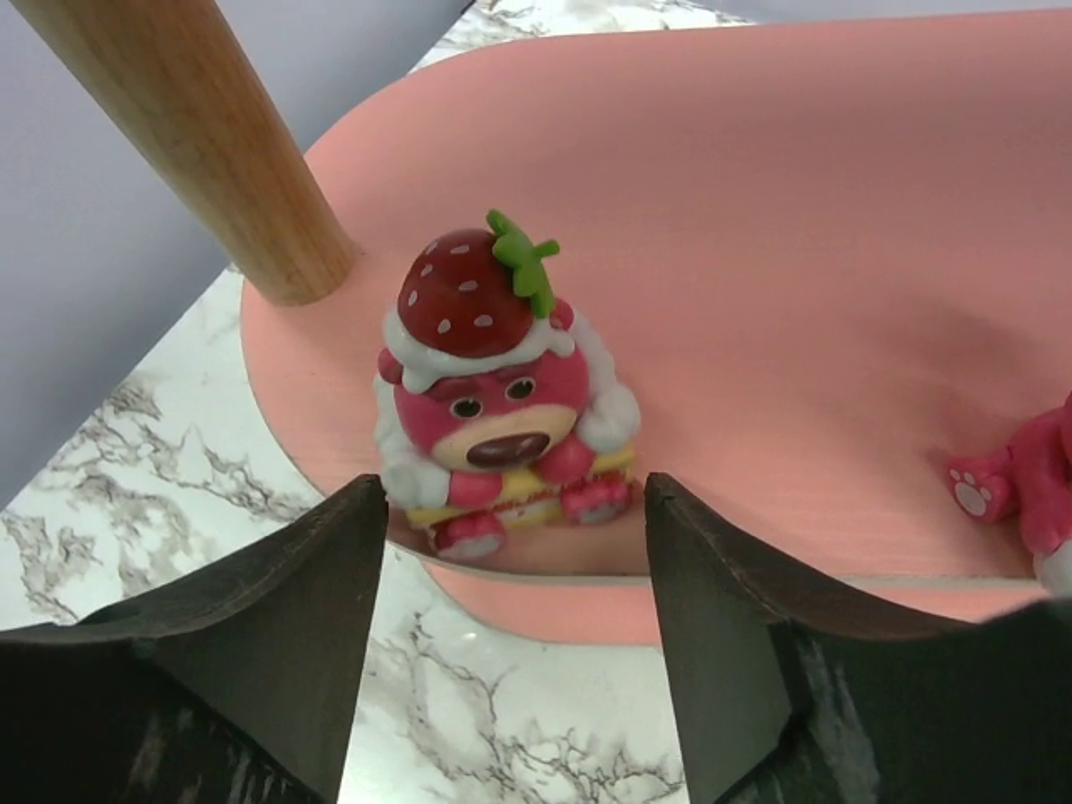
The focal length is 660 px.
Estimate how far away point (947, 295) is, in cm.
16.7
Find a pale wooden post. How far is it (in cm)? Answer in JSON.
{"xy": [164, 66], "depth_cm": 11.2}
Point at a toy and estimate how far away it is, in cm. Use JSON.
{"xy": [508, 422], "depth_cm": 11.2}
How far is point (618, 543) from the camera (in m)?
0.147
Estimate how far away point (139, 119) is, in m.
0.120
